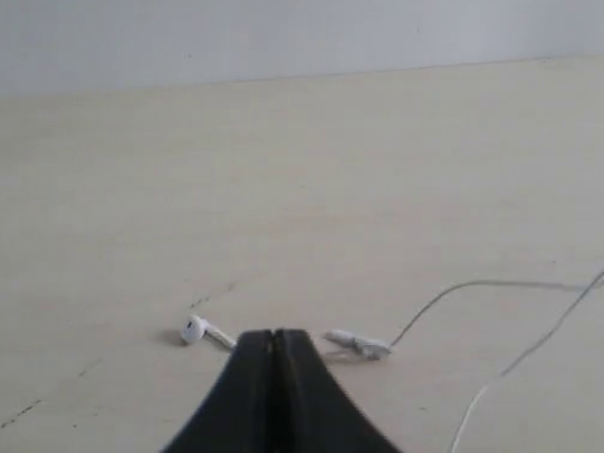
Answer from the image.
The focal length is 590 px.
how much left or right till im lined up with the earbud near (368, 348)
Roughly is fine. 0.06 m to the right.
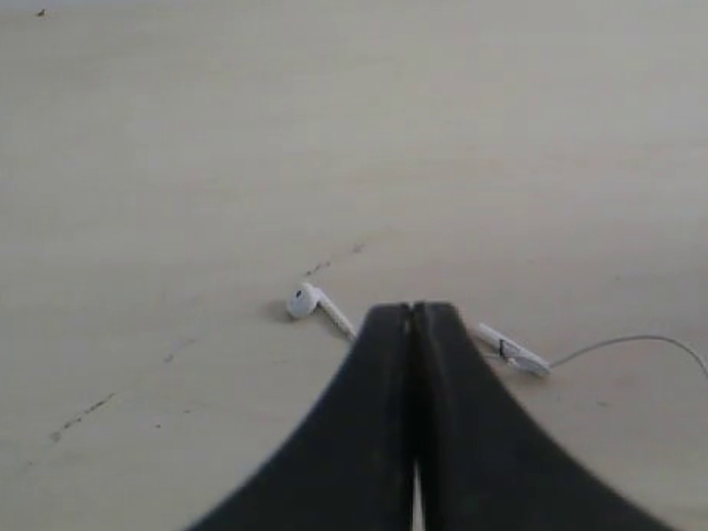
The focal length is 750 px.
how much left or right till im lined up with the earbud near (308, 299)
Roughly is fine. 0.05 m to the left.
